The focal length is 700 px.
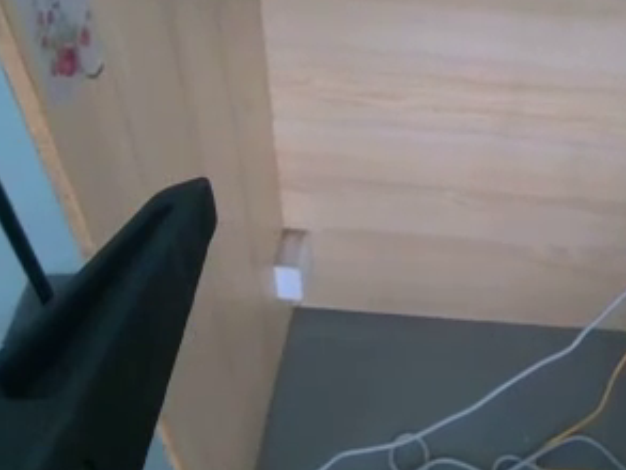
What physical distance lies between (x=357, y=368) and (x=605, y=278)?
18.26 inches

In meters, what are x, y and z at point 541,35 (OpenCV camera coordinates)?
(0.291, -0.253, 0.874)

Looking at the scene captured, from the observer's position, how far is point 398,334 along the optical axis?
1317 mm

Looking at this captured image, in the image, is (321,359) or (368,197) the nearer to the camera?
(368,197)

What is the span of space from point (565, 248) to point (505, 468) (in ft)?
1.228

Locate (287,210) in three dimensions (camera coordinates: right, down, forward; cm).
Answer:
(-3.3, -3.9, 118.0)

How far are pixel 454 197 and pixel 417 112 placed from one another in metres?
0.175

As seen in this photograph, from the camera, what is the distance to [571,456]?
1143 mm

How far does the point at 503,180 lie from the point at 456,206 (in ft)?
0.296

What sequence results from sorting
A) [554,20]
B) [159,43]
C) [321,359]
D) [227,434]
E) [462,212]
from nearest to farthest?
[159,43]
[554,20]
[227,434]
[462,212]
[321,359]

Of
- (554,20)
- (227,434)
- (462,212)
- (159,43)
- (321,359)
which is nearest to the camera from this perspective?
(159,43)

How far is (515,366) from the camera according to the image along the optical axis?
1.254 meters

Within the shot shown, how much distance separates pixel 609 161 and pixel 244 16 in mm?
553

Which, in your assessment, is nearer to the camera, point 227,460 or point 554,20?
point 554,20

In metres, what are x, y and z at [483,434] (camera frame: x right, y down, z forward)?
(0.291, 0.337, 1.183)

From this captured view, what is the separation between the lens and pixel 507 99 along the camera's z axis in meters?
0.953

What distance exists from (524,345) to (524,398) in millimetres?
106

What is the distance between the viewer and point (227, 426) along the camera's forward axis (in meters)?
0.972

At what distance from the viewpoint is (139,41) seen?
0.559m

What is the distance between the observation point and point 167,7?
612 mm

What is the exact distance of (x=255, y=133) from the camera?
0.954m

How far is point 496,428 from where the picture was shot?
118.9 centimetres

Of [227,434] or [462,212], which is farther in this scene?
[462,212]
